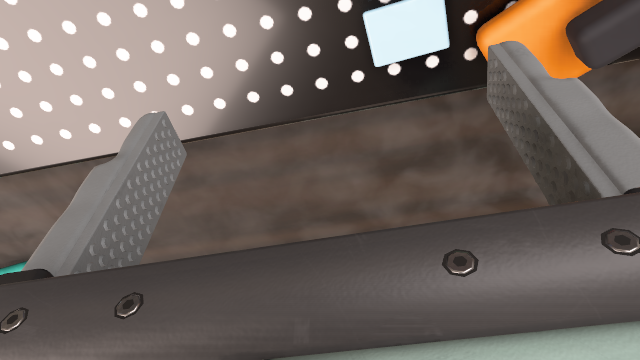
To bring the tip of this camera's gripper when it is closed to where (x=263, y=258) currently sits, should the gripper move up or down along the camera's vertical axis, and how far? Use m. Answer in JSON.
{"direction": "down", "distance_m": 0.039}

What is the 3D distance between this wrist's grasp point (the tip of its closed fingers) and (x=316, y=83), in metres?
0.12

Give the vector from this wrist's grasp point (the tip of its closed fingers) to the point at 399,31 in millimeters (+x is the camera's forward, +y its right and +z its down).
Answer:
(94, 44, -58)

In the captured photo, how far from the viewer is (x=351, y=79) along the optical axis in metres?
0.27

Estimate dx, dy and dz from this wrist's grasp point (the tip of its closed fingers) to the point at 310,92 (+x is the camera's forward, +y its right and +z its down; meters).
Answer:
(0.123, -0.007, -0.030)

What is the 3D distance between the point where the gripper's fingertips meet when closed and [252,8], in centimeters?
12.2

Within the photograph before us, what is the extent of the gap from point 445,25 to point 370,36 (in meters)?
0.04

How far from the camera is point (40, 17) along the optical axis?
247 millimetres

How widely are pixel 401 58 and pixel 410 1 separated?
0.03 metres

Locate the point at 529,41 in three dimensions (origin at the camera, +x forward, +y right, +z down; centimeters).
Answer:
(23.2, 11.4, -7.5)

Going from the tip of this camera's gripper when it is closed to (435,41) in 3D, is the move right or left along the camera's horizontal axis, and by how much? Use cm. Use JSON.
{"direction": "right", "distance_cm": 6.6}

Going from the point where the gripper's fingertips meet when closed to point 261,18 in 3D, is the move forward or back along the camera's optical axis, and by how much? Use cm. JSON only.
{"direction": "forward", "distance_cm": 9.4}

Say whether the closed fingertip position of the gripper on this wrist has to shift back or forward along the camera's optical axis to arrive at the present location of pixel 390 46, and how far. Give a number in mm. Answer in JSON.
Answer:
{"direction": "forward", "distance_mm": 99}

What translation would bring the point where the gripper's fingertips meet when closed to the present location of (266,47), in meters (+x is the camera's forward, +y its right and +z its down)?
(0.105, -0.033, -0.053)

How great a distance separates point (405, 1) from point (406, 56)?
0.103 ft

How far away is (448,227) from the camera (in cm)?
6.4

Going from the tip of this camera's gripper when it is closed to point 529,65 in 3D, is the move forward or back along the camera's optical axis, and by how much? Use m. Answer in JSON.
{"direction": "back", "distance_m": 0.031}

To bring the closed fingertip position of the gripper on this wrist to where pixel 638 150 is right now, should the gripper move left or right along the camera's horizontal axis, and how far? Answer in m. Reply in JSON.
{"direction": "right", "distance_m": 0.062}

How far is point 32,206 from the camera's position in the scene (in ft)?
1.18

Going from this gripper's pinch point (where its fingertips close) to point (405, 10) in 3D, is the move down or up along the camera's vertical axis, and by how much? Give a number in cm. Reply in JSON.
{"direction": "up", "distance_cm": 6.7}
